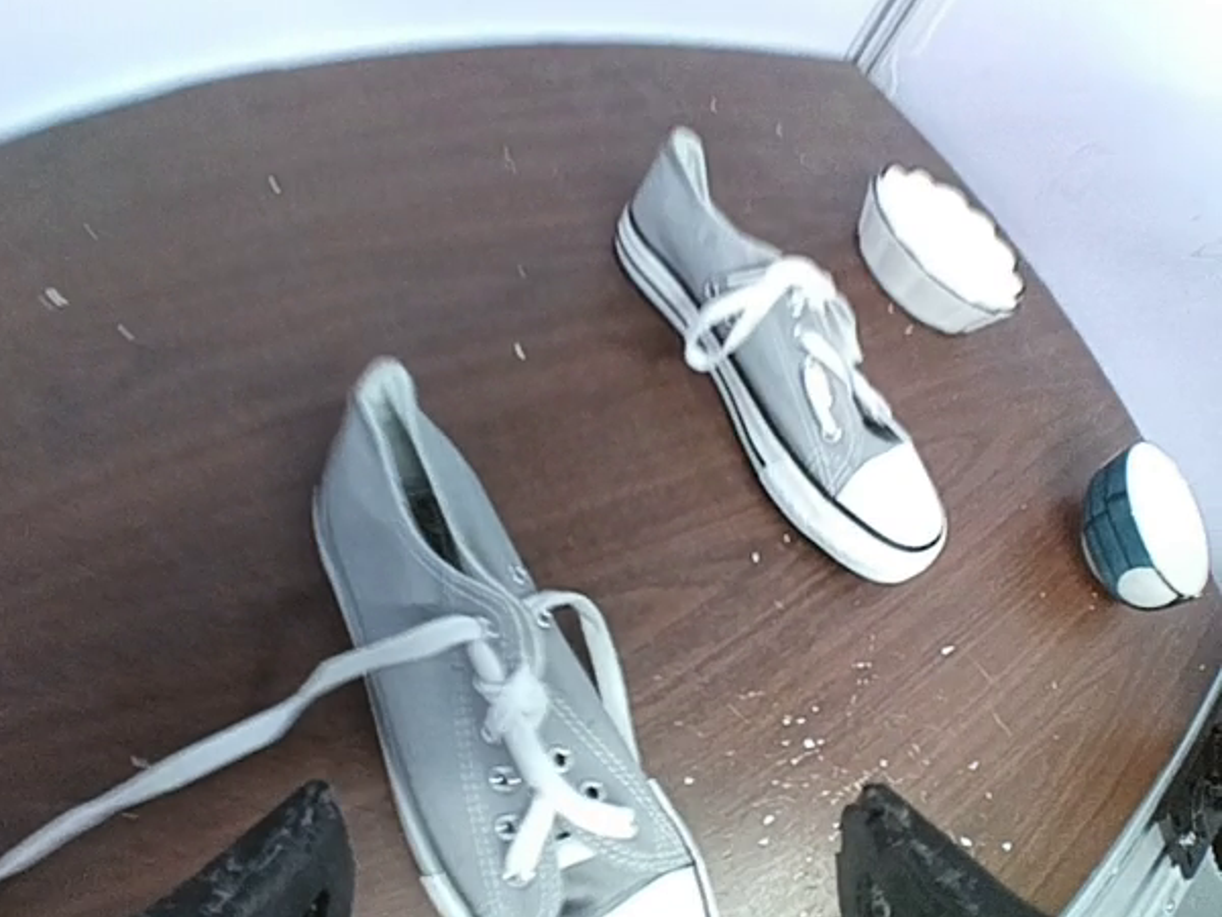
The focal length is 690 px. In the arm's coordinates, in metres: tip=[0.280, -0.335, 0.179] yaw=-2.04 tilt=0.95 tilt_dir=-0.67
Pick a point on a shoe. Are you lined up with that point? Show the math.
Shoe: pixel (762, 320)
Spot straight below the gripper: (491, 821)
Offset right in the picture: about 0.112 m
Offset up in the picture: about 0.216 m
Picture right, in the arm's axes = (cos(yaw), sin(yaw)) = (cos(-2.04), sin(-2.04)) = (-0.452, -0.892)
Picture up, in the arm's axes = (-sin(yaw), cos(yaw)) = (0.892, -0.452)
Move = offset right * picture right + offset up * picture up = 0.112 * (-0.452, -0.892) + 0.216 * (0.892, -0.452) = (0.142, -0.198) m
New position = tip + move = (0.280, -0.335) + (0.142, -0.198) = (0.422, -0.533) m
Distance to move = sqrt(0.142^2 + (-0.198)^2) = 0.244 m
Lined up (within 0.02 m)? 0.244 >= 0.02, so no
